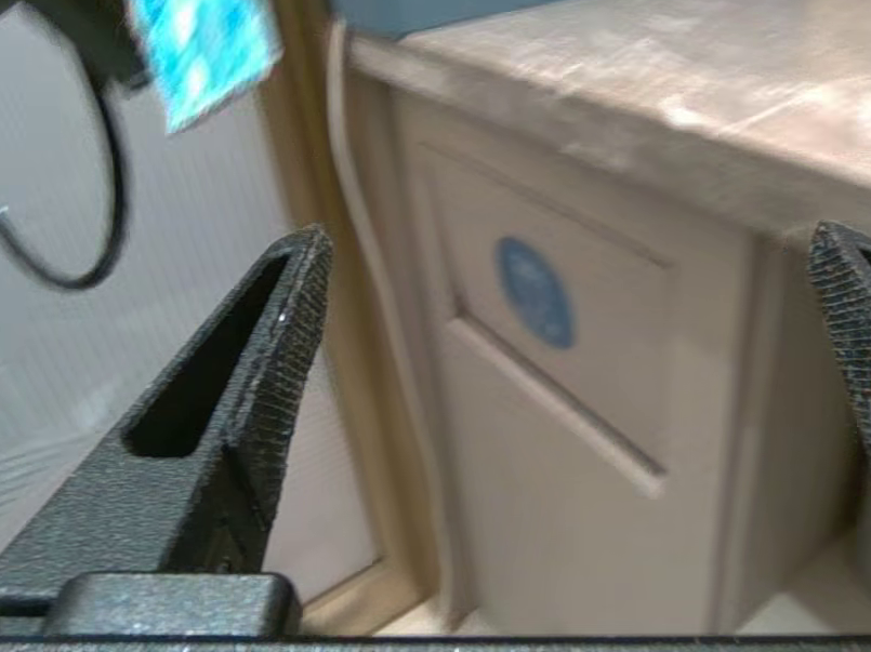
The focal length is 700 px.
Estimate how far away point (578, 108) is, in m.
0.38
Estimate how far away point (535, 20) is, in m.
0.55
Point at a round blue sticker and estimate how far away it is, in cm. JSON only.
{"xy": [532, 285], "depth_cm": 58.3}
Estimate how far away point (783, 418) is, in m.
0.44
